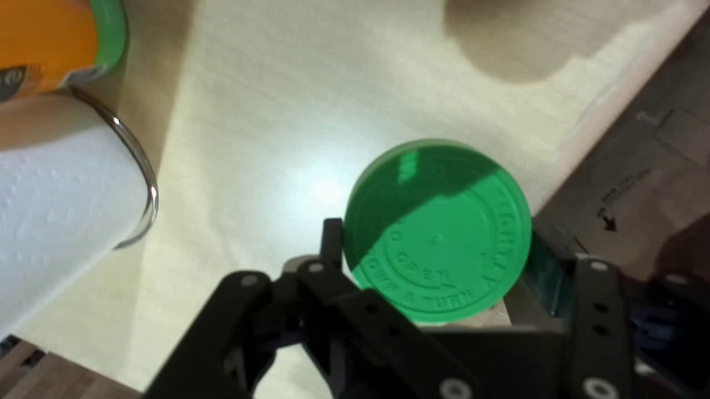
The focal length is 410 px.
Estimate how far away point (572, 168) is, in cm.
27.0
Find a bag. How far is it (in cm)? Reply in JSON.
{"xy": [621, 205], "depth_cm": 27.1}
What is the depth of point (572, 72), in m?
0.242
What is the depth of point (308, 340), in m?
0.119
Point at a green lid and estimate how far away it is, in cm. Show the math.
Position in the image: (444, 232)
Edge pixels: (358, 178), (515, 282)
Span in the image = √((515 - 358)² + (282 - 178)²) = 188 px
Real span ≈ 7.2 cm
Depth = focal length · real span / span in the image = 410 · 7.2 / 188 = 15.7 cm
